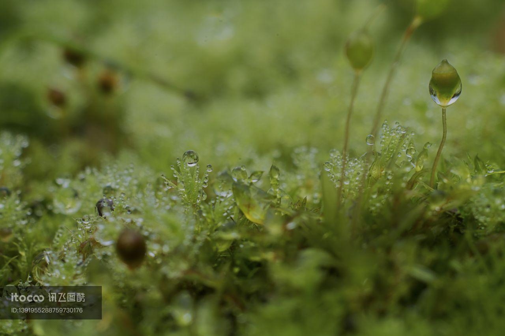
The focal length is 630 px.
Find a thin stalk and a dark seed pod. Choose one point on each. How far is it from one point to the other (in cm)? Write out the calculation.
Thin stalk: at (381, 106), depth ≈ 4.7 cm
Dark seed pod: at (131, 247), depth ≈ 4.3 cm
Offset across the image ≈ 2.1 cm
Depth offset = 4.7 - 4.3 = 0.4 cm
Straight-line distance = √(offset across the image² + depth offset²) = √(2.1² + 0.4²) = 2.1 cm
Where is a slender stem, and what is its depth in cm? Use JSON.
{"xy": [347, 134], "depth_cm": 4.9}
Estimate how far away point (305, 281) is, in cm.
4.0
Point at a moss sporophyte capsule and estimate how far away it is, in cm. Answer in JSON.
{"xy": [444, 98], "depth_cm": 4.8}
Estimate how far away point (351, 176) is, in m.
0.051
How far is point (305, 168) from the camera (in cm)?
6.2
